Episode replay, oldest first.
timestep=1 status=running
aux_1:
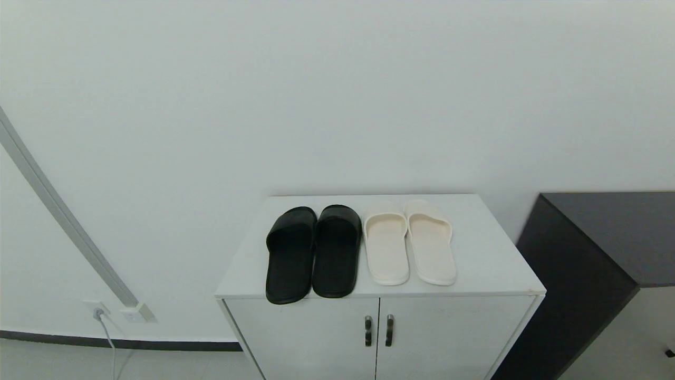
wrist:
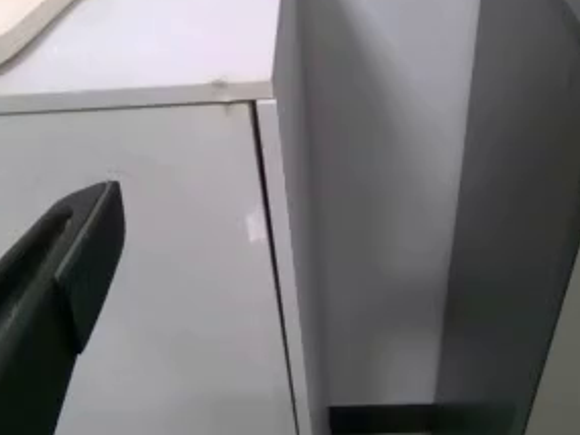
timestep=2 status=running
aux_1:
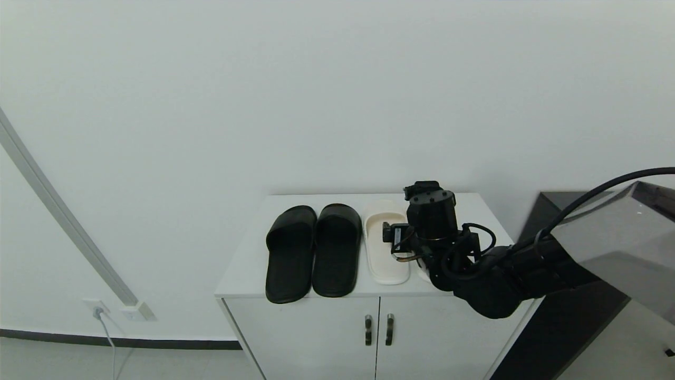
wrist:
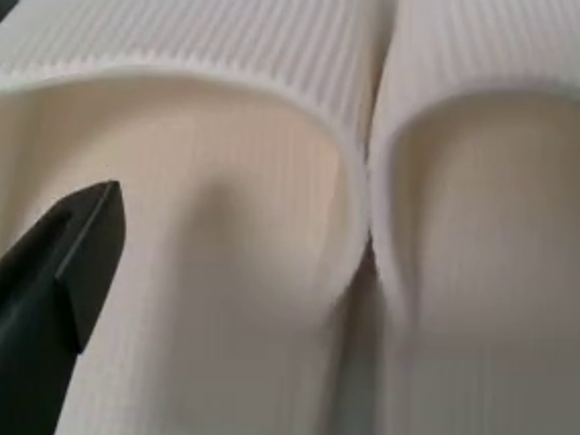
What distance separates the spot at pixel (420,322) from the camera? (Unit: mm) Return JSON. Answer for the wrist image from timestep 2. {"answer_mm": 154}
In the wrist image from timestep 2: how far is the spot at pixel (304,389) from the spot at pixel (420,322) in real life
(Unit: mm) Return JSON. {"answer_mm": 31}
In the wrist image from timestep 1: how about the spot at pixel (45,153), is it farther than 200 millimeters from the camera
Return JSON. {"answer": true}
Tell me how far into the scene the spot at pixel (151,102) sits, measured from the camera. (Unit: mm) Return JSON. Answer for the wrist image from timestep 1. {"answer_mm": 385}
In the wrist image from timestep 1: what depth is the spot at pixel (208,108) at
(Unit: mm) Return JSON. {"answer_mm": 387}
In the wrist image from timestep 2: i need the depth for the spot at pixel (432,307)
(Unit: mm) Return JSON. {"answer_mm": 154}
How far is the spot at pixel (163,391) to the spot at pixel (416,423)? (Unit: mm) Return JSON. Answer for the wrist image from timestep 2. {"answer_mm": 59}
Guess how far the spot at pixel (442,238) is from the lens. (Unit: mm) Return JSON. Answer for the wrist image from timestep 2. {"answer_mm": 158}
